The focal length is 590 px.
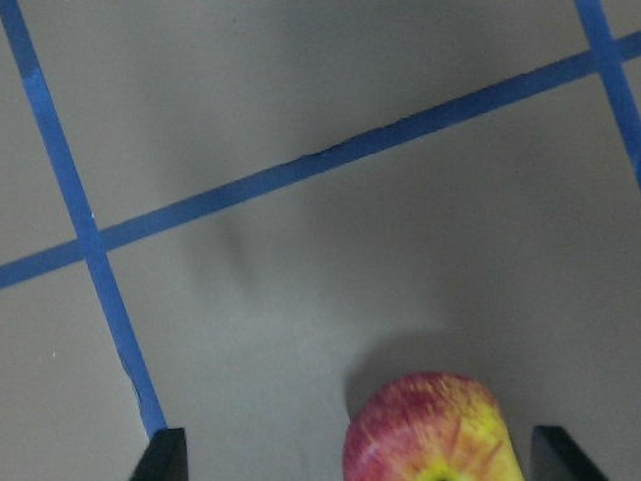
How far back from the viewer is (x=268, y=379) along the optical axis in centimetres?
26.4

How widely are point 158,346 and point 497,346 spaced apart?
150 mm

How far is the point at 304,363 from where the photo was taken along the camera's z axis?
0.863 feet

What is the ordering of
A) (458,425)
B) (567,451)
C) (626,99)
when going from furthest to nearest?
(626,99), (458,425), (567,451)

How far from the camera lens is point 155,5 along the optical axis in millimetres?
256

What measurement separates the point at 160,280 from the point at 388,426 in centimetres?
12.1

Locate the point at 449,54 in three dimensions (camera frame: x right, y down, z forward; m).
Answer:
(0.055, -0.080, 0.250)

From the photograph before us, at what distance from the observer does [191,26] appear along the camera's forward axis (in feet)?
0.837

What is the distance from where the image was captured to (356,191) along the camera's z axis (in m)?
0.257

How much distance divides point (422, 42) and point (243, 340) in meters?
0.152

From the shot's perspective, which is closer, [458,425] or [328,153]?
[458,425]

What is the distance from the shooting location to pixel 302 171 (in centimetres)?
25.6

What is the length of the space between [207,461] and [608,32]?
25.6 centimetres

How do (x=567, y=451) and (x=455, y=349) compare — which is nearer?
(x=567, y=451)

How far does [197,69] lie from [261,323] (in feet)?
0.380

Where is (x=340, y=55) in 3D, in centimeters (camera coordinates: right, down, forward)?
(0.9, -8.0, 25.2)

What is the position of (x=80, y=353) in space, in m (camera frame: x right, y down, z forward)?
(-0.108, 0.051, 0.267)

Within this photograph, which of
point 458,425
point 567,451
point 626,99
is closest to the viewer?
point 567,451

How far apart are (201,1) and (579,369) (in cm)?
23.0

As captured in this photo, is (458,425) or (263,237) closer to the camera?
(458,425)

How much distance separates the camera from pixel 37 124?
261mm

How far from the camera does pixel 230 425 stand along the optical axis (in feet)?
0.875

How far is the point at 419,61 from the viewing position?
0.822 feet
